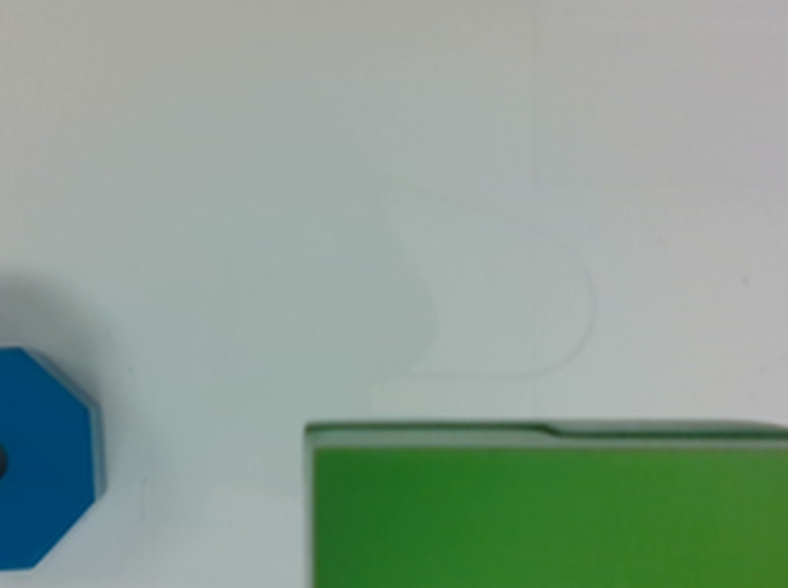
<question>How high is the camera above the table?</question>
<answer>36.7 cm</answer>
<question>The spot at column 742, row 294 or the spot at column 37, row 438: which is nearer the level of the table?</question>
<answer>the spot at column 742, row 294</answer>
